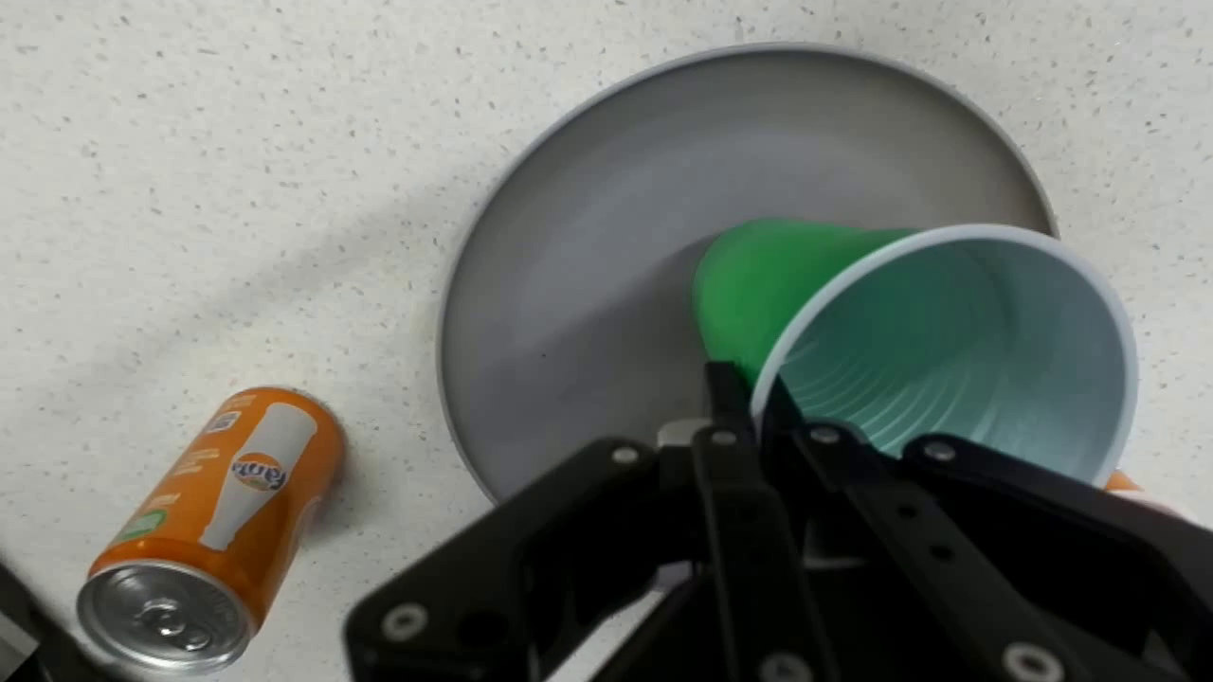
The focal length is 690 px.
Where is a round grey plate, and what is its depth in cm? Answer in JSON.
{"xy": [793, 131], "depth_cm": 26.3}
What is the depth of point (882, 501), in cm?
9.9
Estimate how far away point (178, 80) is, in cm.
24.7
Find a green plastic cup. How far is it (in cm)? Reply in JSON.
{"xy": [950, 330], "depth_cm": 20.2}
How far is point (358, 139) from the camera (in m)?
0.260
